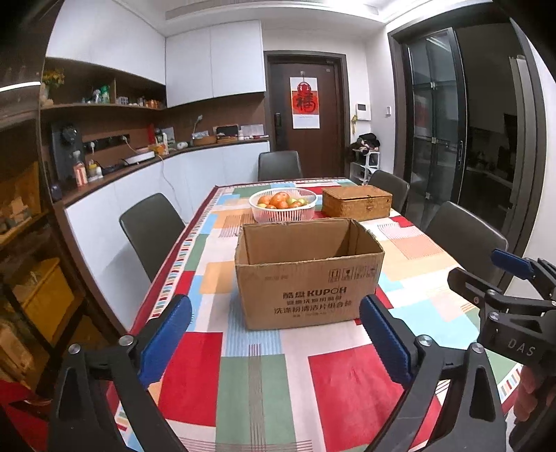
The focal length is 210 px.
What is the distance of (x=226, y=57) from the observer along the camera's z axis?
1.50 m

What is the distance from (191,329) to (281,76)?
2673mm

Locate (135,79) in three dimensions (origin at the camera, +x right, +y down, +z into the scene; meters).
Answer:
(-1.143, -1.282, 1.090)

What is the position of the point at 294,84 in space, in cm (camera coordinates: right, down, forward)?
(21.8, -182.3, 208.1)

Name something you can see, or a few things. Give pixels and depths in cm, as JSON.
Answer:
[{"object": "open brown cardboard box", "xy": [305, 277], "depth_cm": 31.0}, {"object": "table", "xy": [264, 376], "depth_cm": 28.8}, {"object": "wicker lidded box", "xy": [356, 203], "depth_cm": 71.4}]

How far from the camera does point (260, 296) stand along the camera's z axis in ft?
1.06

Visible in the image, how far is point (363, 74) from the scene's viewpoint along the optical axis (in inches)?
73.93

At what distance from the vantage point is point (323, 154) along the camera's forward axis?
253.0 cm

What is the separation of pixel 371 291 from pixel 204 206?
888 mm

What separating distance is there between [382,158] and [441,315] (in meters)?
2.21

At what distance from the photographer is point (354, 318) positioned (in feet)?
1.21

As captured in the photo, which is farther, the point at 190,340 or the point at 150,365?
the point at 190,340

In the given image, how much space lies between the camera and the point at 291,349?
33.1 cm

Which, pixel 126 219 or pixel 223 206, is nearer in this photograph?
pixel 126 219

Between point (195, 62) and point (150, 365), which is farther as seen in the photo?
point (195, 62)

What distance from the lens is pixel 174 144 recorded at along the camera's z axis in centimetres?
200.3

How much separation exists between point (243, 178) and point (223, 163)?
25.4cm

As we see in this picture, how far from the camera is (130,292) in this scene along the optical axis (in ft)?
3.23
